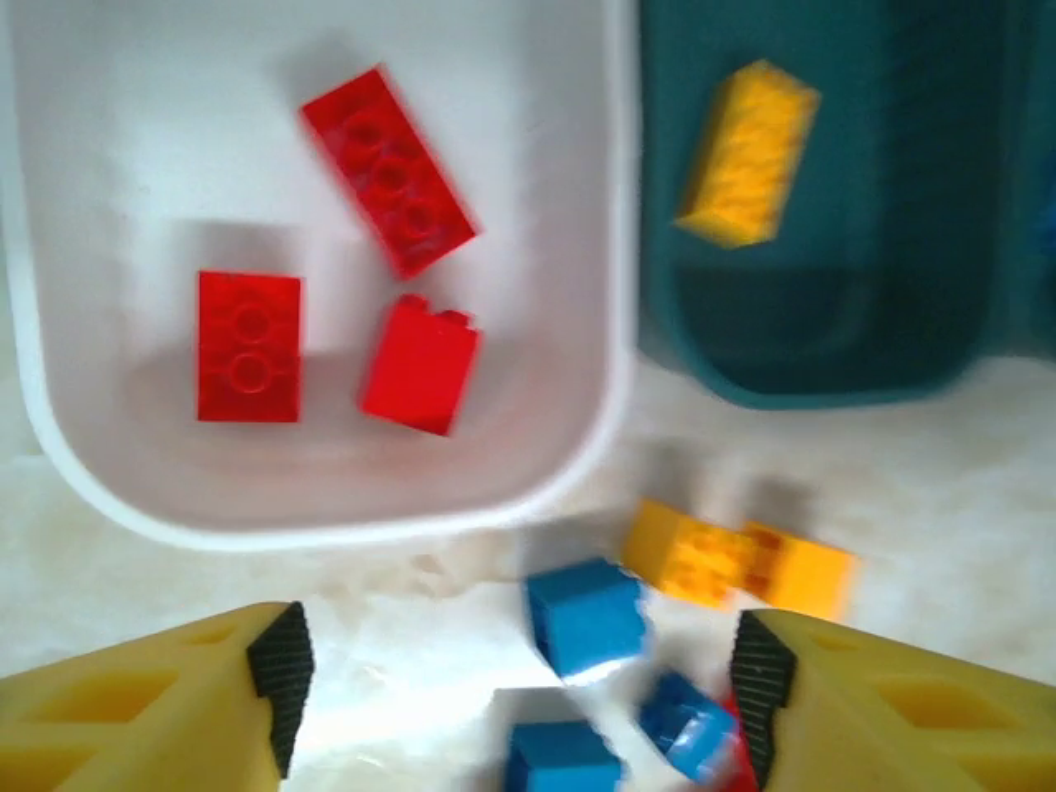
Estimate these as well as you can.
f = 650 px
Input: From the viewpoint of someone standing in front of the camera but facing toward the lens, on which side, left or right, does the red lego @ (368, 139) sit relative to the orange-yellow brick @ (764, 114)?
Output: right
Input: In image terms, which way, right or left, should the gripper shift to go from the orange-yellow brick @ (764, 114) over to the blue brick @ (588, 622)?
Output: left
Input: After mirroring the image left-to-right, is the red lego @ (368, 139) on the right or left side?
Output: right
Input: Suppose the planner mirrors the frame horizontally. Which side, left or right, holds the white tub @ (159, 160)?
Output: right
